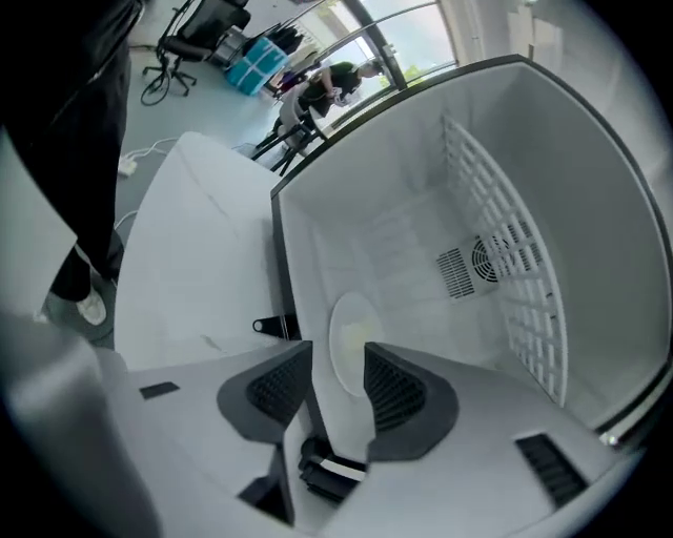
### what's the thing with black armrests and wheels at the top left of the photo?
it's a black office chair.

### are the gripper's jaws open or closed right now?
they're open

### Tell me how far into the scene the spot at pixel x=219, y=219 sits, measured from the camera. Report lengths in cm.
About 19.7 centimetres from the camera.

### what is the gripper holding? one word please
nothing

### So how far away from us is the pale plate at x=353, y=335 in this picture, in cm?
Depth: 23.9 centimetres.

